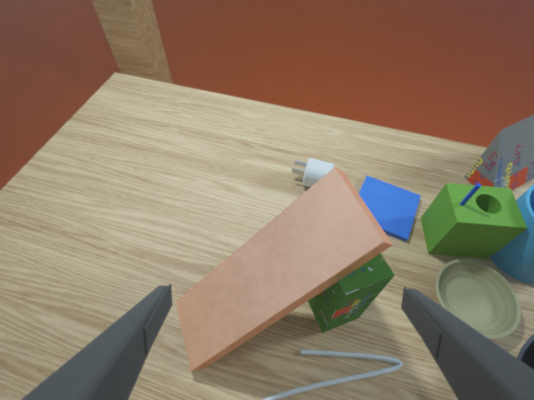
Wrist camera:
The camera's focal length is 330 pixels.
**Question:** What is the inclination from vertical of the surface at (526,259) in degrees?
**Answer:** About 0°

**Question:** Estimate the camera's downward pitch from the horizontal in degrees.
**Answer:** About 55°

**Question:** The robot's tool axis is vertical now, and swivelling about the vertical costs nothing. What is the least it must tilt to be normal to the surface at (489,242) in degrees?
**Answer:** About 90°

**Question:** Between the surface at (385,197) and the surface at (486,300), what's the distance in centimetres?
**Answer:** About 14.7cm

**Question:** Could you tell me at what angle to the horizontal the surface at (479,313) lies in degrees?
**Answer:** About 0°

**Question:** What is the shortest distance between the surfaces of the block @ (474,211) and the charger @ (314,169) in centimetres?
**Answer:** About 11.4cm

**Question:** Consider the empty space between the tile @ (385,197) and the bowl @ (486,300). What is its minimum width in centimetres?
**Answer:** About 4.4cm

